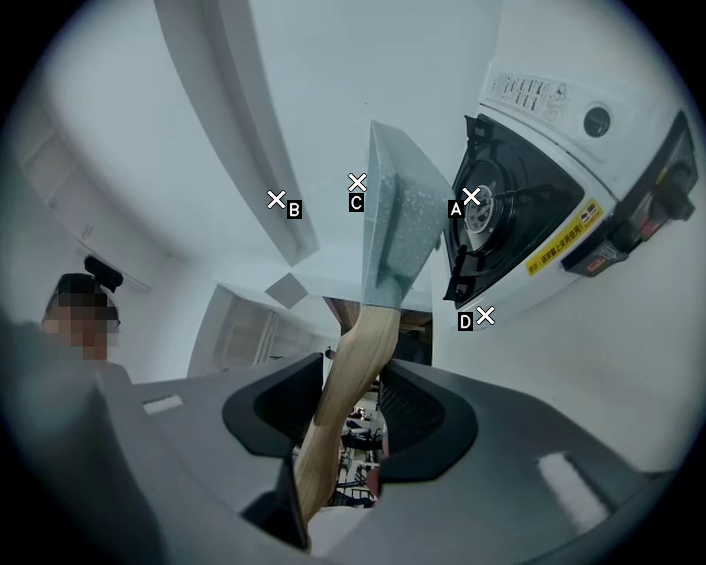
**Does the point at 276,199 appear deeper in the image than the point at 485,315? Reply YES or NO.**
YES.

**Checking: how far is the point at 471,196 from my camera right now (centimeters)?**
19.3 cm.

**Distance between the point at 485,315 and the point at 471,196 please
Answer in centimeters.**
16.1 cm.

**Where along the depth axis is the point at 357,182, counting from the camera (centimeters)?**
59.4 cm.

